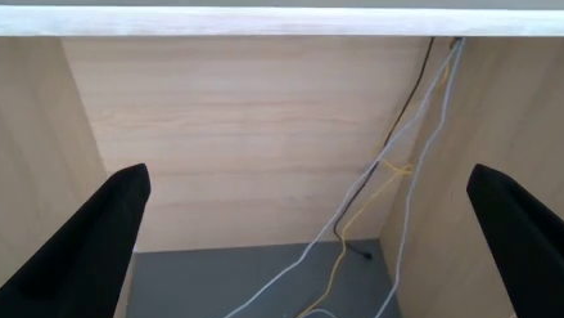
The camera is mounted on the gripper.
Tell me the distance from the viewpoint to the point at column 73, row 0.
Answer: 21.6 cm.
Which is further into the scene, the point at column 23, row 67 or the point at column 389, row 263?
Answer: The point at column 389, row 263.
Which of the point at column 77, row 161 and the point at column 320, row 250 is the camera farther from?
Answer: The point at column 320, row 250.
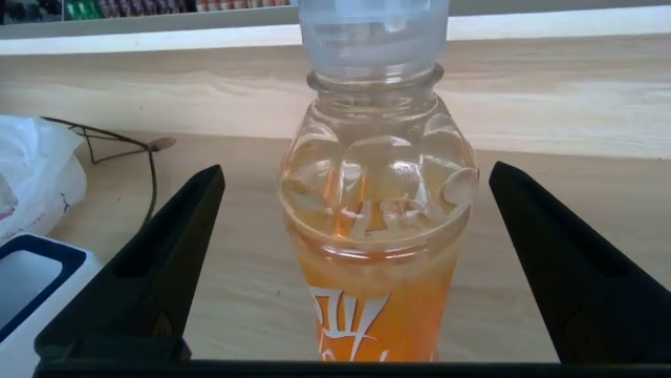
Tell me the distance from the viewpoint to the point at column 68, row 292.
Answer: 22.1 cm.
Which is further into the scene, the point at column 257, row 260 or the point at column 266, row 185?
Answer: The point at column 266, row 185.
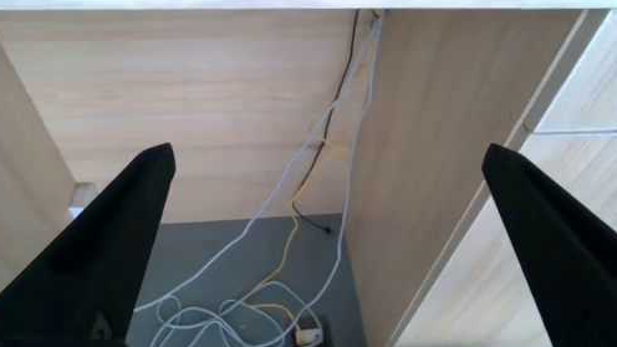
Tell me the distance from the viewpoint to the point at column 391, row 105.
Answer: 78.4 cm.
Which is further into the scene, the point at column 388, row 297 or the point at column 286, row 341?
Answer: The point at column 286, row 341.
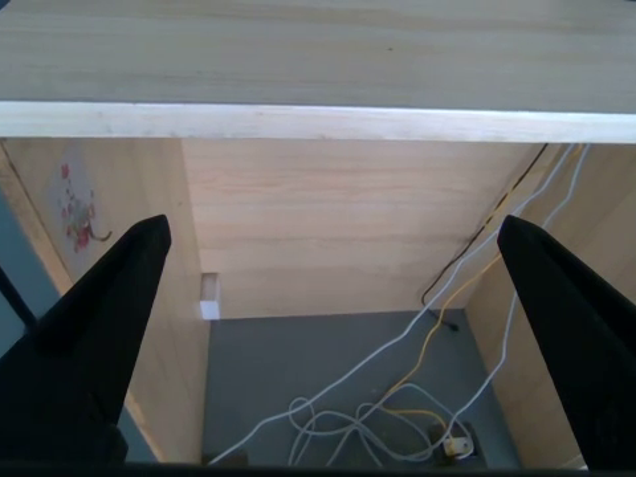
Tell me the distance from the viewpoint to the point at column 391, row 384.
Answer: 110.9 cm.
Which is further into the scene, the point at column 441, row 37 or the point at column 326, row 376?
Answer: The point at column 326, row 376.
